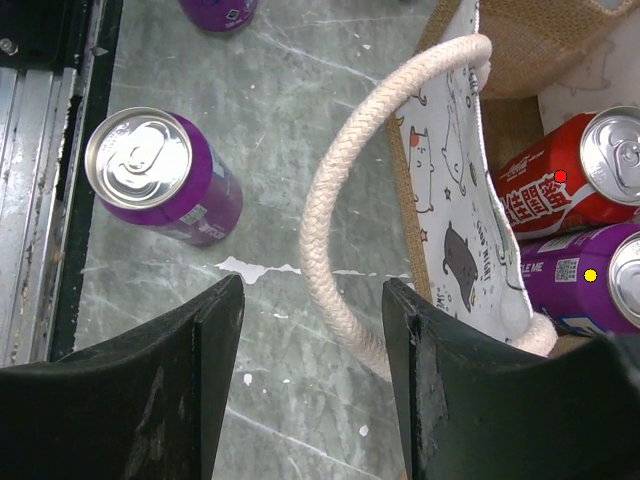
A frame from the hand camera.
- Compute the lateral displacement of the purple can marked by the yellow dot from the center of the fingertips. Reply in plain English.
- Approximately 140 millimetres to the right.
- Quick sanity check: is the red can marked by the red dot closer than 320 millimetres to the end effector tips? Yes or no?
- yes
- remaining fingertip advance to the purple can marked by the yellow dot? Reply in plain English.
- That'd be 32 millimetres.
